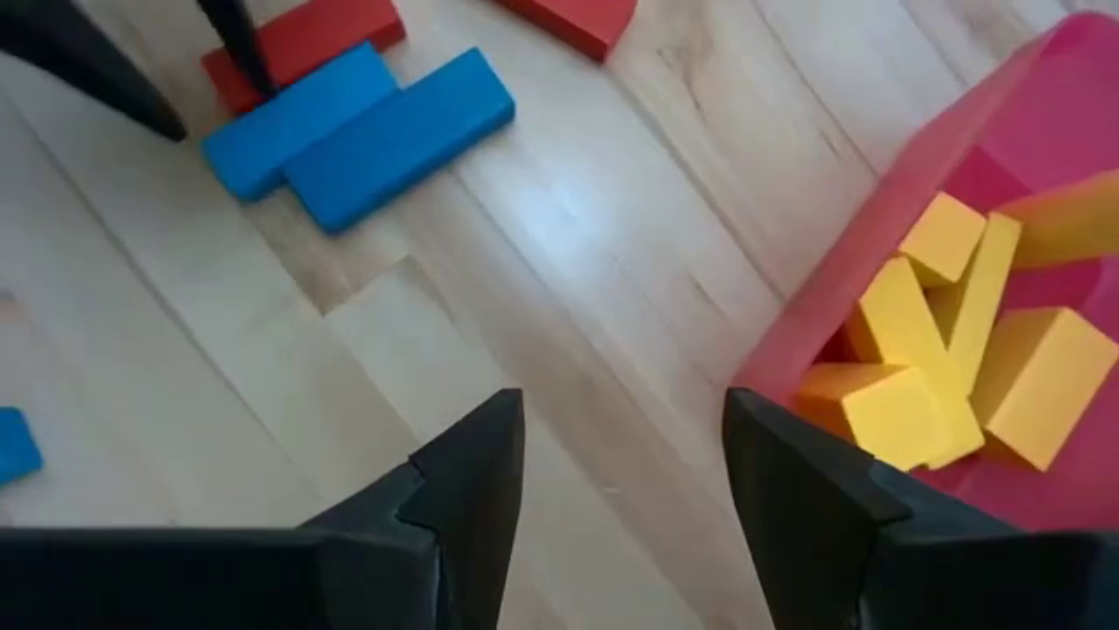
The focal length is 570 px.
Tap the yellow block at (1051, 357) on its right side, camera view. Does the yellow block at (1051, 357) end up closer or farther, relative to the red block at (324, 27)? closer
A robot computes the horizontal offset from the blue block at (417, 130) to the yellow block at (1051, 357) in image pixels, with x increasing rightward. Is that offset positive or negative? positive
